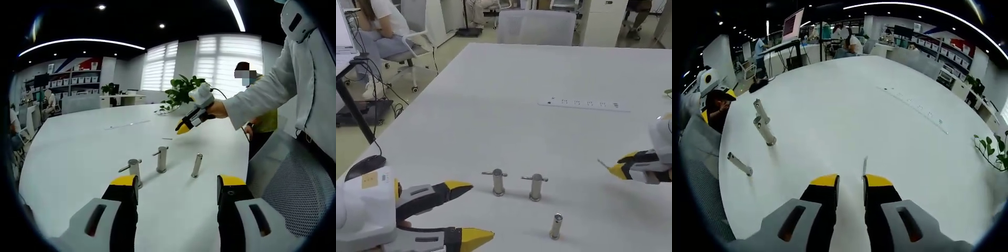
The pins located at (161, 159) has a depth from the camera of twenty-five centimetres.
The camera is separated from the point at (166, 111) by one hundred centimetres.
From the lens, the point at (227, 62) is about two hundred three centimetres away.
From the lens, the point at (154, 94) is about three hundred fifty-nine centimetres away.
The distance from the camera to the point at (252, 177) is twenty-six centimetres.
